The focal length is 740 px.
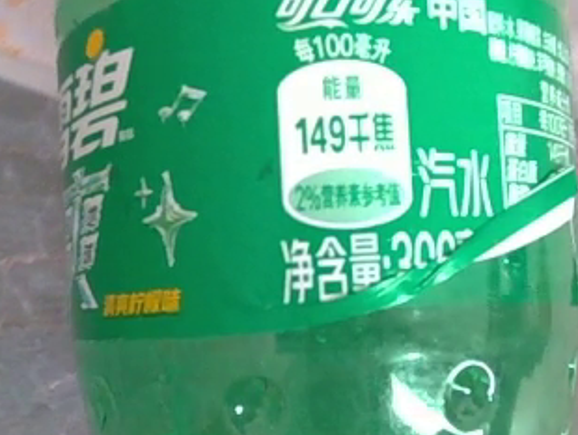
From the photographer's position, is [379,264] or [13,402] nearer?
[379,264]

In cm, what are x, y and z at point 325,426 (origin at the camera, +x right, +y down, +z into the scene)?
(0.3, 1.7, 5.9)

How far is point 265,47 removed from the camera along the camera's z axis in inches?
2.43

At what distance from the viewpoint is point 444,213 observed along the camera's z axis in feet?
0.202

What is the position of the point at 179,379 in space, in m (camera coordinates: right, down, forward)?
(-0.009, 0.014, 0.062)

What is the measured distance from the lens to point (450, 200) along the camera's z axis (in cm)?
6.2

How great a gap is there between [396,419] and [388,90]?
2.7 centimetres

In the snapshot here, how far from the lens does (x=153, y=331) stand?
0.064 metres

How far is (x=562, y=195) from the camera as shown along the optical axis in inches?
2.75

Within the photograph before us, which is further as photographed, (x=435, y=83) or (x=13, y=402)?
(x=13, y=402)

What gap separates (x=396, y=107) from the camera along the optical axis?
0.062 meters

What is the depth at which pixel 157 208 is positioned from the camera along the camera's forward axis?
2.50 inches

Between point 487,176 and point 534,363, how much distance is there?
0.018 metres

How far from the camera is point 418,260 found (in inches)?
2.38

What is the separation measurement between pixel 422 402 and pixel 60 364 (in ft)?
1.121

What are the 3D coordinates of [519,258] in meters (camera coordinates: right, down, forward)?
(0.021, 0.004, 0.065)

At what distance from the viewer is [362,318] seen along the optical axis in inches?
2.34

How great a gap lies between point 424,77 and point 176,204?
24 millimetres

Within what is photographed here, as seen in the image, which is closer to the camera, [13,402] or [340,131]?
[340,131]
